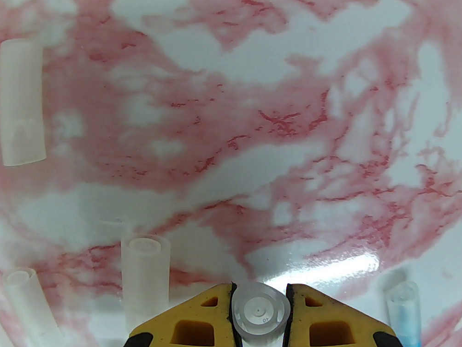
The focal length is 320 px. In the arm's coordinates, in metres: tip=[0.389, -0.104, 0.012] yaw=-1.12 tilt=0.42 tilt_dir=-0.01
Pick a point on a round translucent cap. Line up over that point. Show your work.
Round translucent cap: at (261, 309)
Spot straight below the gripper: (244, 289)
Error right in the picture ≈ 0.000 m
Error up in the picture ≈ 0.005 m, ignoring height (the point only appears below the landing spot because of the viewpoint)
Picture right, in the arm's axes = (cos(yaw), sin(yaw)) = (cos(-1.12), sin(-1.12)) = (0.436, -0.900)
Picture up, in the arm's axes = (-sin(yaw), cos(yaw)) = (0.900, 0.436)
Move = error right * picture right + error up * picture up = 0.000 * (0.436, -0.900) + 0.005 * (0.900, 0.436) = (0.005, 0.002) m
New position = tip + move = (0.389, -0.104) + (0.005, 0.002) = (0.394, -0.102) m
Distance to move = sqrt(0.005^2 + 0.002^2) = 0.005 m
Already lined up (within 0.02 m)? 0.005 < 0.02, so yes
